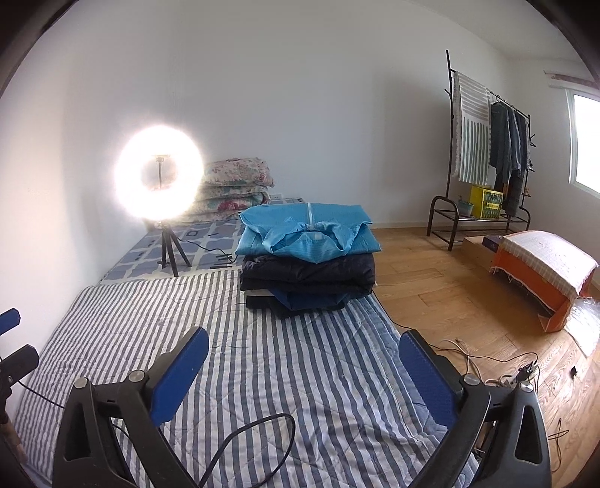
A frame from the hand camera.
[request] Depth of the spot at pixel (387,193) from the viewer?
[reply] Somewhere near 189.5 cm.
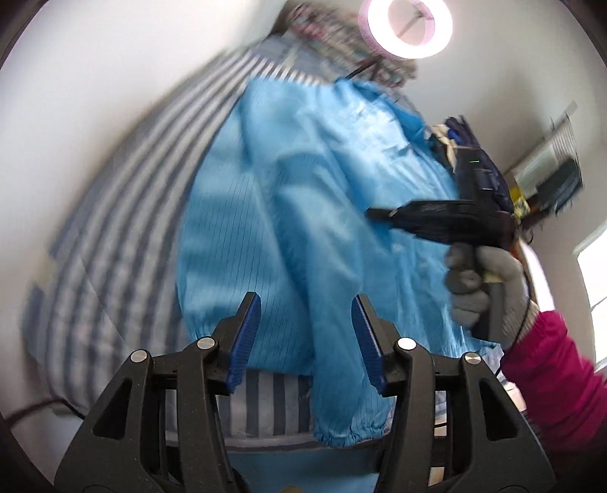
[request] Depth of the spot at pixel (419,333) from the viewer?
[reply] Somewhere near 26.0 cm.
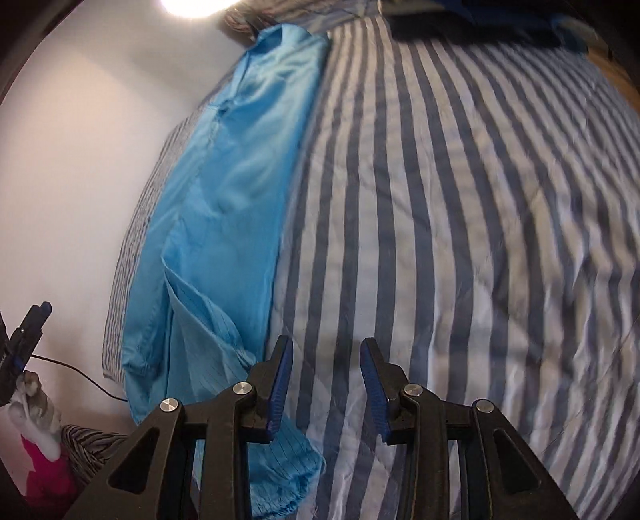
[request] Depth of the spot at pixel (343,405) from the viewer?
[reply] Somewhere near 12.4 cm.
